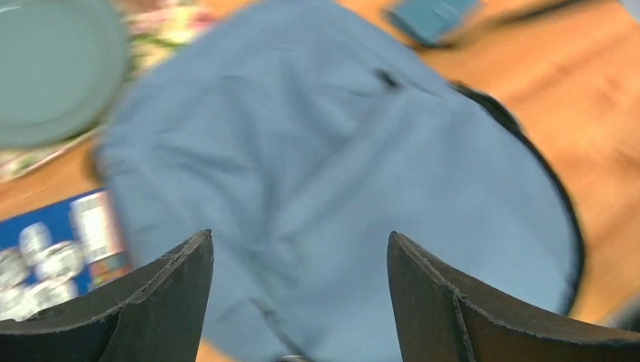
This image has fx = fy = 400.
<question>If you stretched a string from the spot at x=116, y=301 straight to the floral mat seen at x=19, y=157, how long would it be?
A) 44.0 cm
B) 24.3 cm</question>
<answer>A) 44.0 cm</answer>
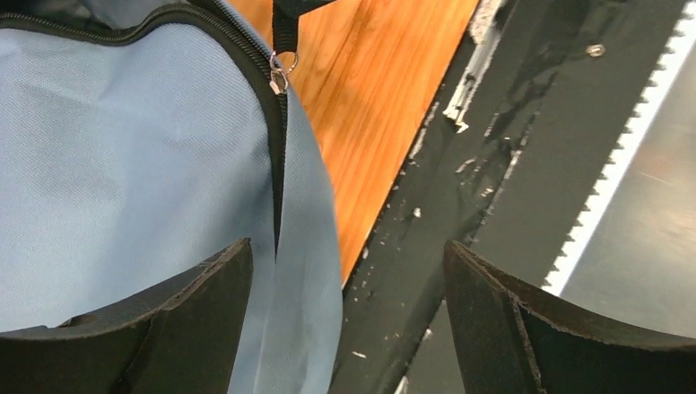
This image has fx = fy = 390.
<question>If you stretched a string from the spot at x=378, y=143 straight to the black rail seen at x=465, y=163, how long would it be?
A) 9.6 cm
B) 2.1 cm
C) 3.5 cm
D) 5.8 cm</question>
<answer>D) 5.8 cm</answer>
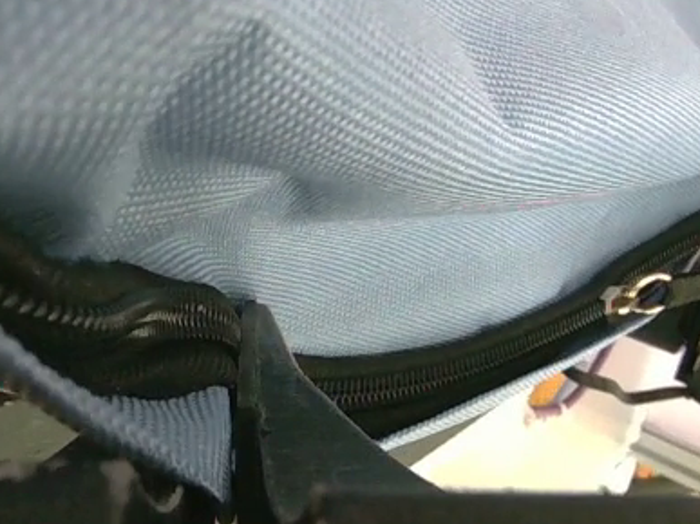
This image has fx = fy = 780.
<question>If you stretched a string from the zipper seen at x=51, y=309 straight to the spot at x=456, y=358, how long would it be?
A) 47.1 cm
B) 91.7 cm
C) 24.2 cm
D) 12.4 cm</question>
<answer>D) 12.4 cm</answer>
